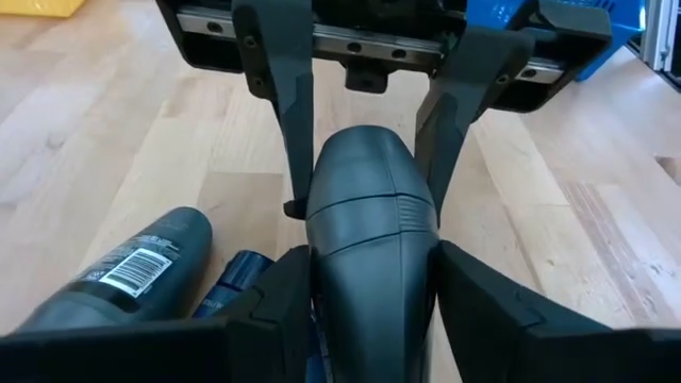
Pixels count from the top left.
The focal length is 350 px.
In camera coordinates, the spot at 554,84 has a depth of 152 millimeters.
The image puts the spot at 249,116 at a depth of 251 millimeters.
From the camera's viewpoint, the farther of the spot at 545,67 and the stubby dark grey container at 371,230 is the spot at 545,67.
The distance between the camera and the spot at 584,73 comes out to 332 millimeters.
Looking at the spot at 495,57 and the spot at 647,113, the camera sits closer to the spot at 495,57.
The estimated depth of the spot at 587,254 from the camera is 201 millimeters.
